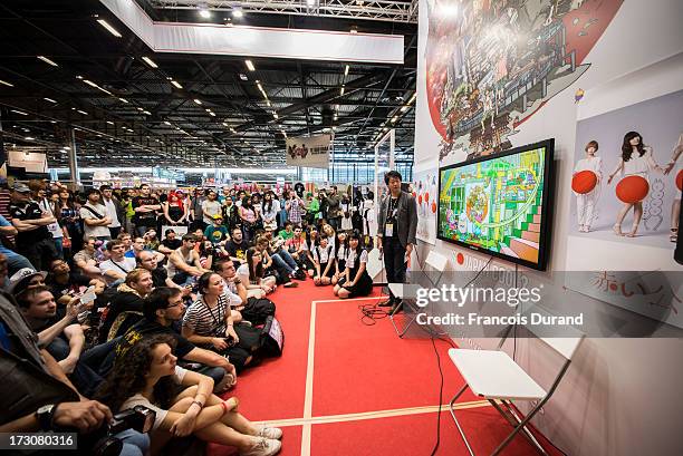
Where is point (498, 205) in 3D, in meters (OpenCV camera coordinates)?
(1.29, -0.18, 2.28)

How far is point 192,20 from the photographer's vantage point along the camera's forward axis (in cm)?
591

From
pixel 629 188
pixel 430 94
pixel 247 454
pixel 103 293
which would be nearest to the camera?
pixel 629 188

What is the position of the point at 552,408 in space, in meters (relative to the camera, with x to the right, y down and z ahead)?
(1.43, 1.23, 1.89)

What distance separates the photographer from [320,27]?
20.3 ft

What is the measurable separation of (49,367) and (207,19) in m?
6.78

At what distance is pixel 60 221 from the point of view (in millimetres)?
5211

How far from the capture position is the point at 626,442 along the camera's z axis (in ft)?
4.62

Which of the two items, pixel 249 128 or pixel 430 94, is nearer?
pixel 430 94

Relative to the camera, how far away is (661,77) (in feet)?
3.95

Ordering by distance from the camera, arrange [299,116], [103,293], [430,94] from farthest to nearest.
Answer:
1. [299,116]
2. [430,94]
3. [103,293]

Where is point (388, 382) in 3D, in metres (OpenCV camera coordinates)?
(0.43, 1.42, 2.54)

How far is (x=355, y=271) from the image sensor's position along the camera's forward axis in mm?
5082

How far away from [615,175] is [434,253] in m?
2.22

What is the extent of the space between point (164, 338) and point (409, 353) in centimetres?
236

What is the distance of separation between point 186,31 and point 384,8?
3.53 meters

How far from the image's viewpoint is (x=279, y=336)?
3.08 meters

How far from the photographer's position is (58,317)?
243cm

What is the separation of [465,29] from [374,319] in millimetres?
3530

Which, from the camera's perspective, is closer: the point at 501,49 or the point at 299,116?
the point at 501,49

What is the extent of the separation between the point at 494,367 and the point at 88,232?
6.10 metres

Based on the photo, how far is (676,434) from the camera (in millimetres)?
1211

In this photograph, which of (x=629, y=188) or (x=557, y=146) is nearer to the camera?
(x=629, y=188)
